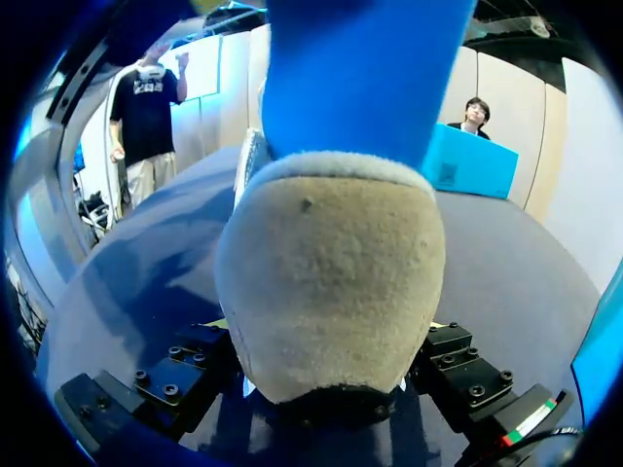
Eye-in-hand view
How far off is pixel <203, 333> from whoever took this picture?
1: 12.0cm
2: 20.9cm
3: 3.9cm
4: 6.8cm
4
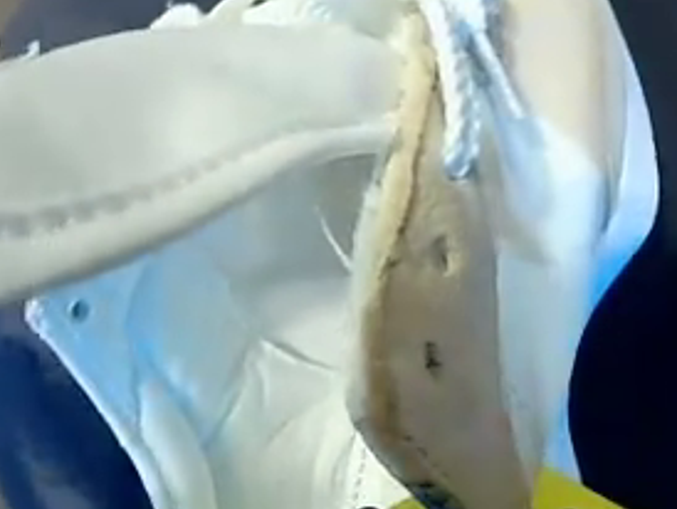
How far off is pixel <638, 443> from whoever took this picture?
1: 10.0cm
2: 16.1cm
2
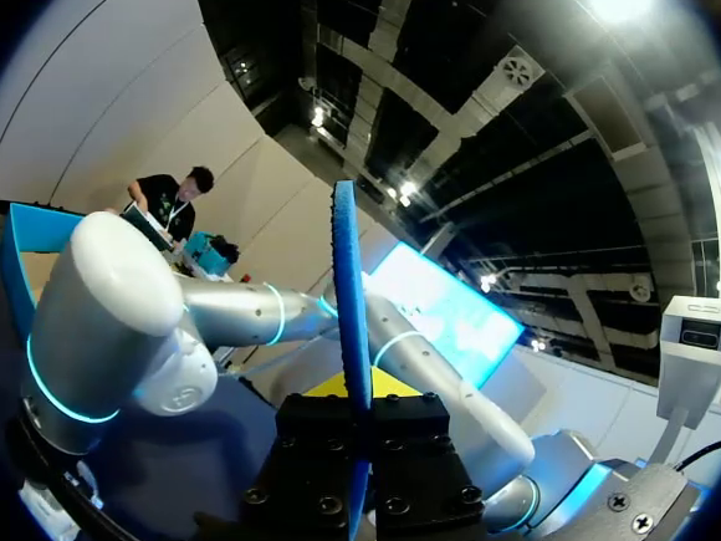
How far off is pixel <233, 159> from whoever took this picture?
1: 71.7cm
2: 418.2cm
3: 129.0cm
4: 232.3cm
4
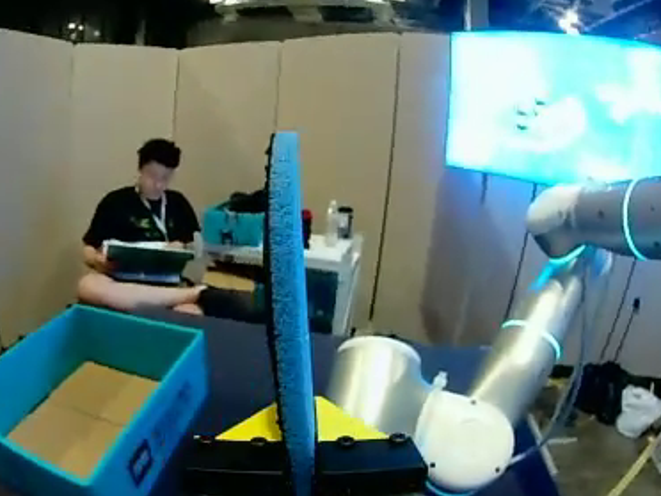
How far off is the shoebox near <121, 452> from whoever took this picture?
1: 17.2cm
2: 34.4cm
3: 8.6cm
2
